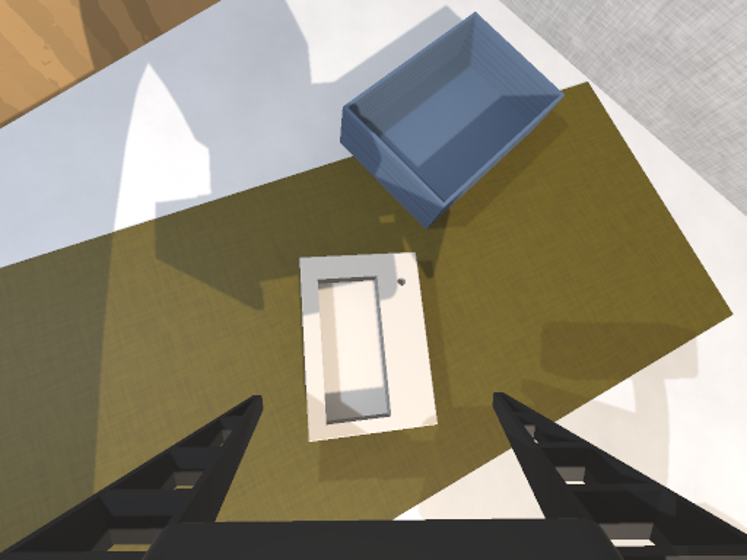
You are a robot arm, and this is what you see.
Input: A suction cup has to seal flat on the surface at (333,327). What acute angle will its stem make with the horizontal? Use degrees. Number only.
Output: 90
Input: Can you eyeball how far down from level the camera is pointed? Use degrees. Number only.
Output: 74
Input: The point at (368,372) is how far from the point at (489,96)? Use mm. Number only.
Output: 211
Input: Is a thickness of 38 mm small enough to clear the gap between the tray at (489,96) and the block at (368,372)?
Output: No
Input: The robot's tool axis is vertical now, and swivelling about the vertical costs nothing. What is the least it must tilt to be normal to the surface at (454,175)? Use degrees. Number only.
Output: 0
